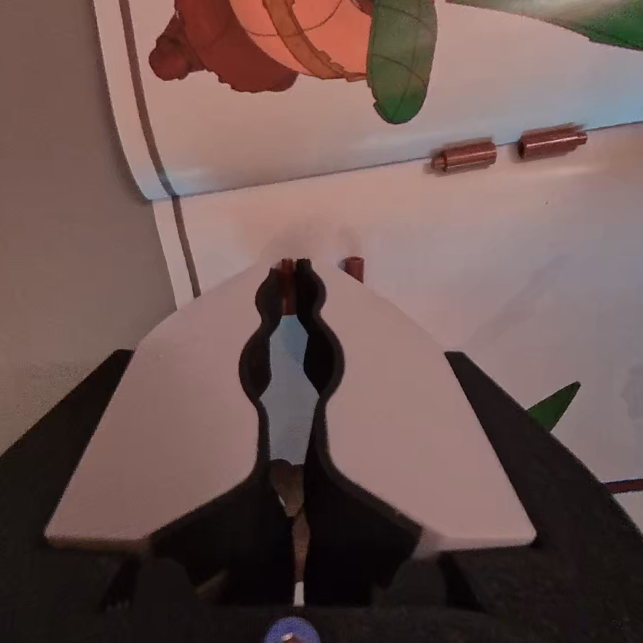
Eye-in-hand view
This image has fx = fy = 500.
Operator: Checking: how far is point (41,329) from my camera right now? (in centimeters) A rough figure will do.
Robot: Approx. 15 centimeters
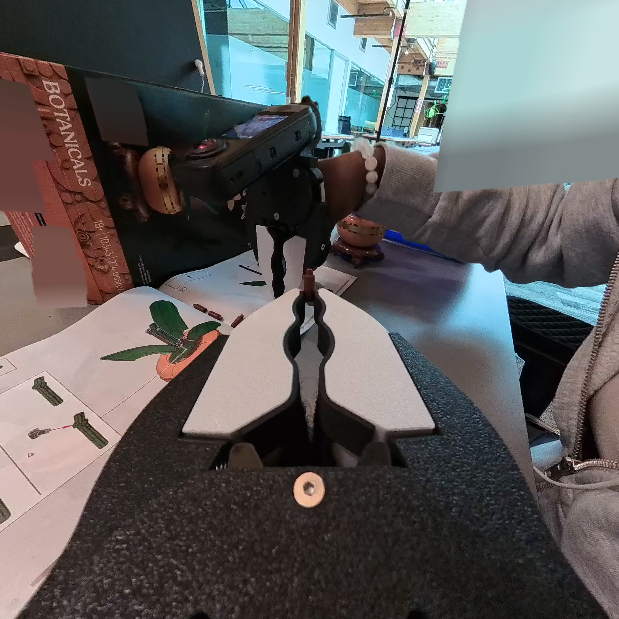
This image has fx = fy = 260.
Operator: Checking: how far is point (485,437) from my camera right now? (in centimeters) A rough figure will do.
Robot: Approx. 6 centimeters
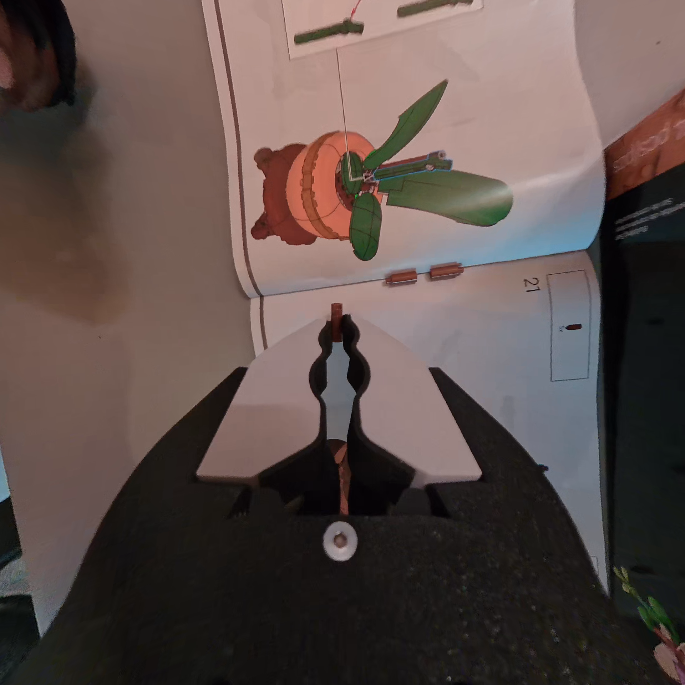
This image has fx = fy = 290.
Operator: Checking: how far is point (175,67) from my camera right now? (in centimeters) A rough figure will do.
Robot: Approx. 16 centimeters
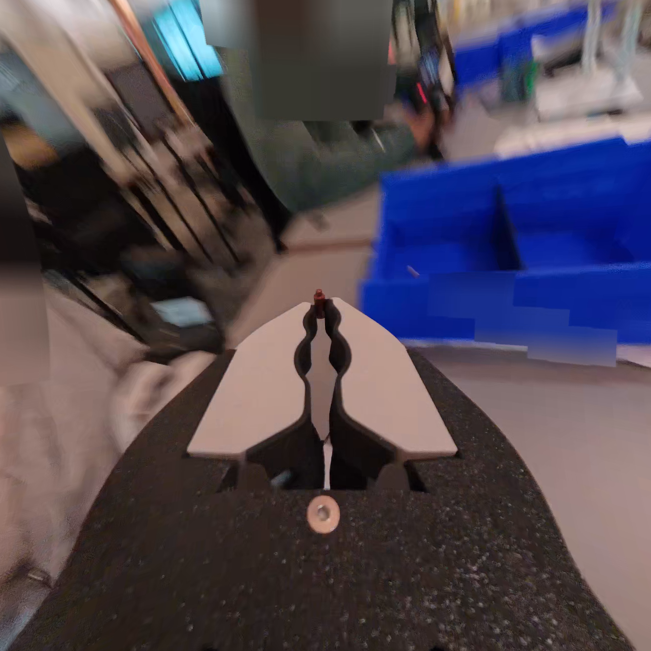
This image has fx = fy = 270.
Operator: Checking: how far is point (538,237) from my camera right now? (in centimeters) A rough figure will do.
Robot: Approx. 36 centimeters
